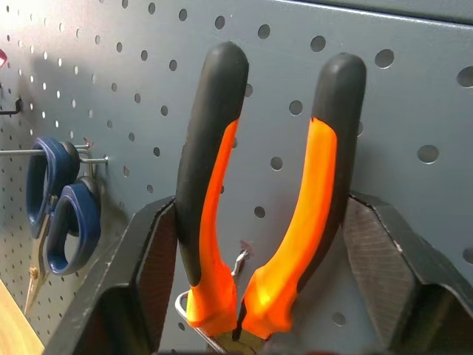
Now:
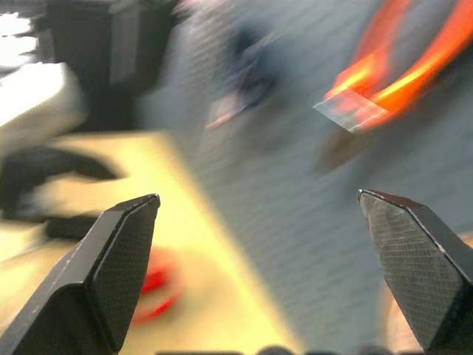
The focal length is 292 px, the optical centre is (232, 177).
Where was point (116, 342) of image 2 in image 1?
on the gripper
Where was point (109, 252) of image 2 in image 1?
on the gripper
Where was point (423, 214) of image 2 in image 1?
on the gripper
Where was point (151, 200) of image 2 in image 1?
on the gripper
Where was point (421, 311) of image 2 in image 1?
on the gripper
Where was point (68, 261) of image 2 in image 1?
on the gripper
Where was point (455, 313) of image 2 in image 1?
on the gripper
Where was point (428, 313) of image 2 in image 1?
on the gripper
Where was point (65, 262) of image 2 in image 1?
on the gripper
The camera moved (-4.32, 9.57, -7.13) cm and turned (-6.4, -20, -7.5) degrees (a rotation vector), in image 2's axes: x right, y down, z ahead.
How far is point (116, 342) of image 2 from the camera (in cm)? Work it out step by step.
Match in image 1: it moves with the camera, so can't triangulate
Depth by eye ≈ 6.9 cm
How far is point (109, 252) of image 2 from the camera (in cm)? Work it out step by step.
Match in image 1: it moves with the camera, so can't triangulate
Depth by eye ≈ 6.8 cm
